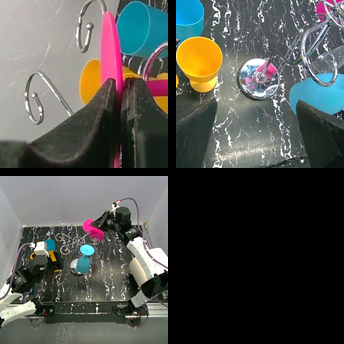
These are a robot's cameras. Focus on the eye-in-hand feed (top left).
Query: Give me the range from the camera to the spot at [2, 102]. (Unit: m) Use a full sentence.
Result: The spot at [2, 102] sits 0.812 m from the camera.
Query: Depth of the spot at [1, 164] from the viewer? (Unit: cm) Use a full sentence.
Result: The camera sees the spot at [1, 164] at a depth of 3.5 cm.
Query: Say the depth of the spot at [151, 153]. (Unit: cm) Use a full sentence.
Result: The distance from the camera to the spot at [151, 153] is 4.0 cm.
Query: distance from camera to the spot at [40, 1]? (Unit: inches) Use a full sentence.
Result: Seen from the camera, the spot at [40, 1] lies at a depth of 30.4 in.
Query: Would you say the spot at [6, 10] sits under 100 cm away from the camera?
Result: Yes.
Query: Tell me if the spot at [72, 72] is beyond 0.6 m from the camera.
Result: Yes.
